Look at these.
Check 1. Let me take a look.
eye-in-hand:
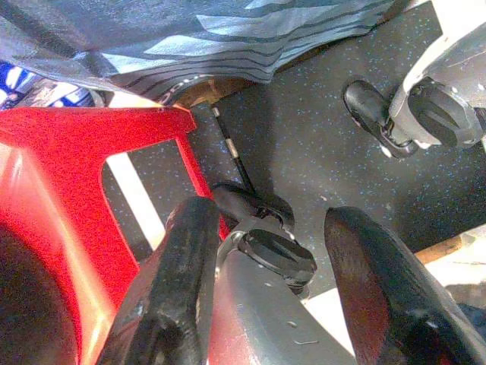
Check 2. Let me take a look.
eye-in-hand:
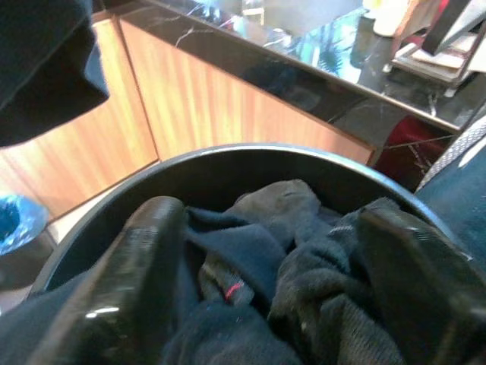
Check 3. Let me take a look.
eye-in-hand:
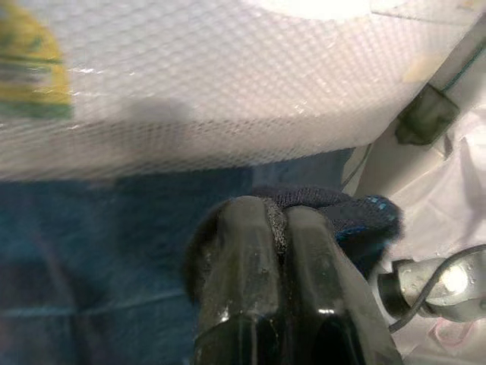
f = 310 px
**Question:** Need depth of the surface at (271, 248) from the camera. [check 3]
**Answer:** ~0.067 m.

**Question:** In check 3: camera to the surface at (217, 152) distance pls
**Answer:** ~0.305 m.

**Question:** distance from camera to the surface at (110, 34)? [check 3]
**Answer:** ~0.188 m.

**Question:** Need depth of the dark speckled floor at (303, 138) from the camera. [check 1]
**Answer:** ~0.663 m.

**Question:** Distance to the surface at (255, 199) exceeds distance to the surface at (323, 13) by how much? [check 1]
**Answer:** ~0.355 m.

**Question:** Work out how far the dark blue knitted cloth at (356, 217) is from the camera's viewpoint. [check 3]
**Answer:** ~0.110 m.

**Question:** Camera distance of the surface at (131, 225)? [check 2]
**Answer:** ~0.075 m.

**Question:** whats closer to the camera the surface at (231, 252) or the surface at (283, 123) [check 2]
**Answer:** The surface at (231, 252).

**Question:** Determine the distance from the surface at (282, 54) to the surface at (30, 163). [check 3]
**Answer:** ~0.216 m.

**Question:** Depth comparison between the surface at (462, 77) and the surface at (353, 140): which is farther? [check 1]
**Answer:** The surface at (353, 140).

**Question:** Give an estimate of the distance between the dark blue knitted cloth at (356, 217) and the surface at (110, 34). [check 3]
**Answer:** ~0.178 m.

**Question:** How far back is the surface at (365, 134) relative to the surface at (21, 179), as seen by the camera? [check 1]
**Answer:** ~0.417 m.

